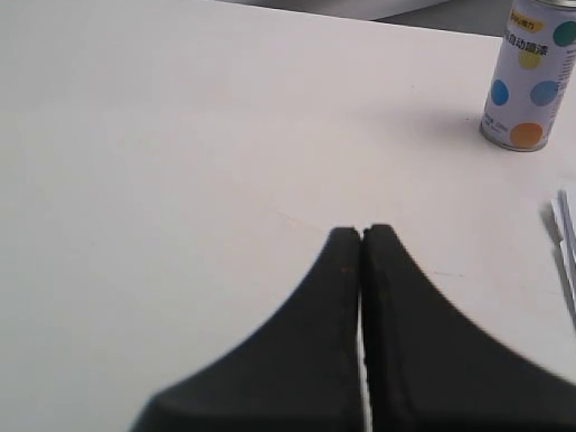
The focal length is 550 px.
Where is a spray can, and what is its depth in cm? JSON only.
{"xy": [553, 8], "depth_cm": 40.7}
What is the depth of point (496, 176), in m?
0.441
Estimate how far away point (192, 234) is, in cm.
35.9
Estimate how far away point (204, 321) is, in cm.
30.5
